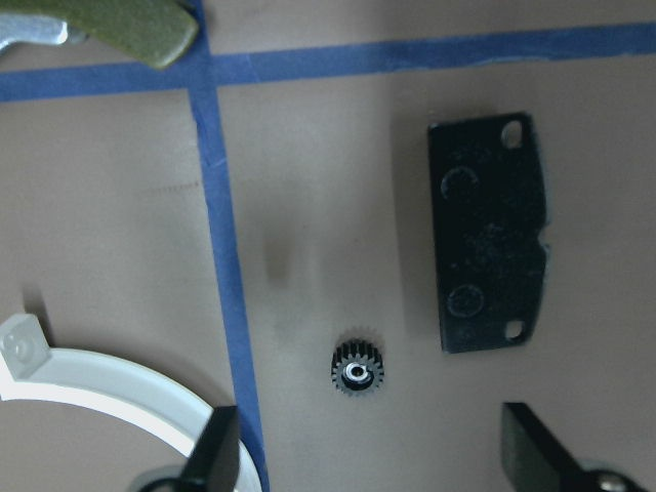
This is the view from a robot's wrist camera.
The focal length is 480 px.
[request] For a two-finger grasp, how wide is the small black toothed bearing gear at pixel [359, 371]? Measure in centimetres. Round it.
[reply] 2 centimetres
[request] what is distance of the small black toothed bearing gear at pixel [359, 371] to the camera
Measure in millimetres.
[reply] 198 millimetres
